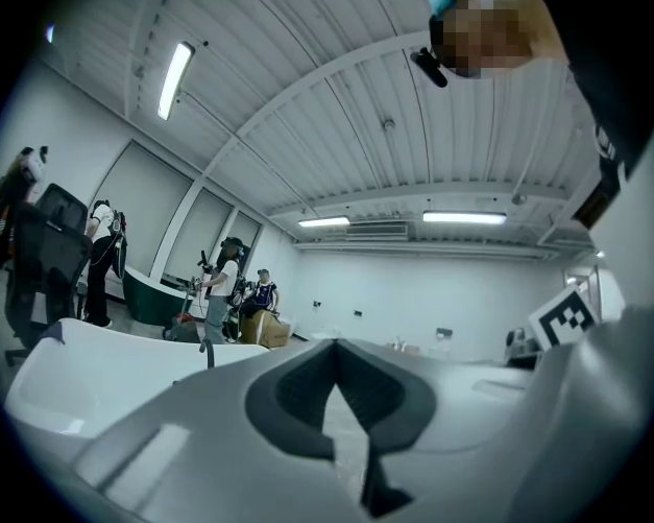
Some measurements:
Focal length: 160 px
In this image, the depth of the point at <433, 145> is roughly 121 centimetres.
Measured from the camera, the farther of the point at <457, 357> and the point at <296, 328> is the point at <296, 328>.
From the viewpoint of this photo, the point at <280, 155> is 186 centimetres away.
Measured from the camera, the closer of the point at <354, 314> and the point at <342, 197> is the point at <342, 197>.
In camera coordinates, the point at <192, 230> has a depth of 239 centimetres.
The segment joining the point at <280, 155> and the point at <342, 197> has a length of 110 centimetres.
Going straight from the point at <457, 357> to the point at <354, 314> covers 208 centimetres.
